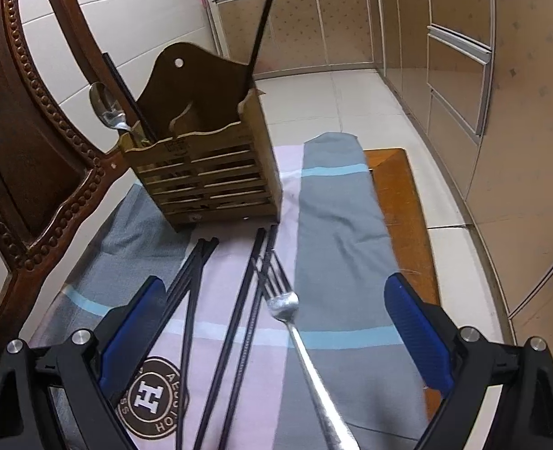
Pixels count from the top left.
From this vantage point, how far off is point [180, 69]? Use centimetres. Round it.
About 24 centimetres.

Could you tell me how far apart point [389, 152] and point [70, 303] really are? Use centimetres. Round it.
About 46 centimetres, straight-line.

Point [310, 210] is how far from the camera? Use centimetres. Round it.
Its depth is about 30 centimetres.

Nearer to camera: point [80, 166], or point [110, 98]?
Point [110, 98] is nearer the lens.

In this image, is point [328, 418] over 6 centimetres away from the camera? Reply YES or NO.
YES

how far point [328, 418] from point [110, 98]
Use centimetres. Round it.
approx 35 centimetres

